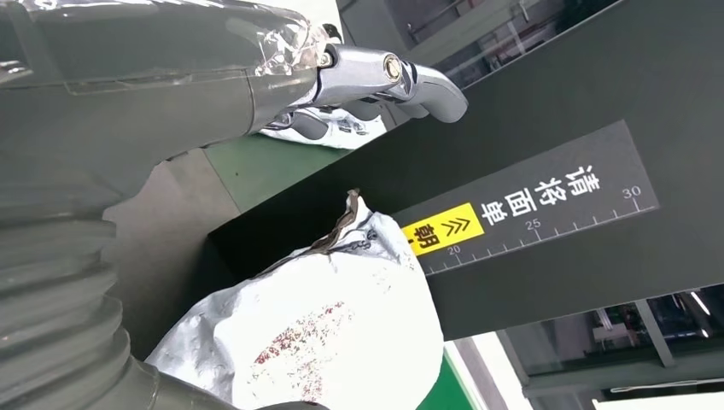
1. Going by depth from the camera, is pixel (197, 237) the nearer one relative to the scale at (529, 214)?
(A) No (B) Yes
(A)
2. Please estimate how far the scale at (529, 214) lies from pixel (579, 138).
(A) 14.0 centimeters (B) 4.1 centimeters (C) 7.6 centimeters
(B)
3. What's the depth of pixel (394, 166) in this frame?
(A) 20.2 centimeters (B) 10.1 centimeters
(A)
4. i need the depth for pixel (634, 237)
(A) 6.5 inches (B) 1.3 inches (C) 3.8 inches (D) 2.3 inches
(A)
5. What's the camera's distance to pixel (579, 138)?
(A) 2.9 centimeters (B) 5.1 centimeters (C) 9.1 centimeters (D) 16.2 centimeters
(D)
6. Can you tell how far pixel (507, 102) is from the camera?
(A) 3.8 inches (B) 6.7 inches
(B)
